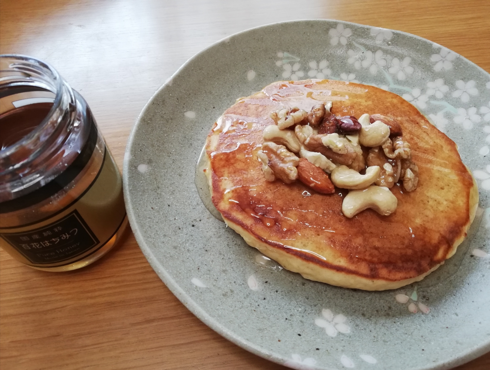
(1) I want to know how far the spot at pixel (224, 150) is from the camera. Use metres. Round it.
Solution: 0.24 m
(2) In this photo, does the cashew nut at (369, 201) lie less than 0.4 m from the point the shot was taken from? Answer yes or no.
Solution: Yes
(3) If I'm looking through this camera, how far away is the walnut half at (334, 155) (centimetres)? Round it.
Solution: 22 cm
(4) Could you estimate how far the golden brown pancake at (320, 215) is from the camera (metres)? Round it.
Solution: 0.22 m
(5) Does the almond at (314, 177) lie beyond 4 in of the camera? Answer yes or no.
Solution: Yes
